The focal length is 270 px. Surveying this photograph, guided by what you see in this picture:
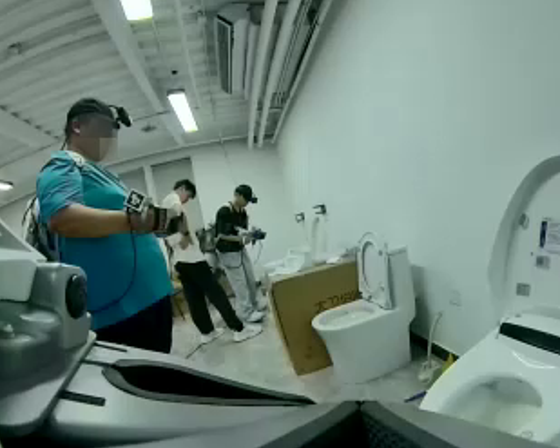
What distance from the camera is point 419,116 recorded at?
115.1 centimetres

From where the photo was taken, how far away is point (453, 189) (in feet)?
3.235

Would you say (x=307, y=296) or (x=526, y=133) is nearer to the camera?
(x=526, y=133)

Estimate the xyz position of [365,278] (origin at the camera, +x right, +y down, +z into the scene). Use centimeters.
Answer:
(51.2, 32.9, 159.5)

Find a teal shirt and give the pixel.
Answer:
(96, 236)

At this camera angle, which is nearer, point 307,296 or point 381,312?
point 381,312

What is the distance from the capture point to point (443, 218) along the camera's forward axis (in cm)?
107.8

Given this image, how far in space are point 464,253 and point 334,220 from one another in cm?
159.0

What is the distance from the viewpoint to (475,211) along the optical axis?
874mm

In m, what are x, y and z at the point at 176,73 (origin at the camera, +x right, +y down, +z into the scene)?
(-1.362, -1.889, 3.458)

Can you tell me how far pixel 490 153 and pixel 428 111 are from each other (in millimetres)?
406

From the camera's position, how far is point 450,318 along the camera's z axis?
1.096 m

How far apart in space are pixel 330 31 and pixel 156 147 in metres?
4.653

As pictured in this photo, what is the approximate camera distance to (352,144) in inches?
76.18

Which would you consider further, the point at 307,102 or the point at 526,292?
the point at 307,102

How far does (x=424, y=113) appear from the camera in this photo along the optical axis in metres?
1.105

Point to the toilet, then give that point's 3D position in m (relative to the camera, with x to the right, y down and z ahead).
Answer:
(526, 383), at (0.617, 0.403, 0.433)

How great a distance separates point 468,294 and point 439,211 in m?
0.406

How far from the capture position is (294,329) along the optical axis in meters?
1.643
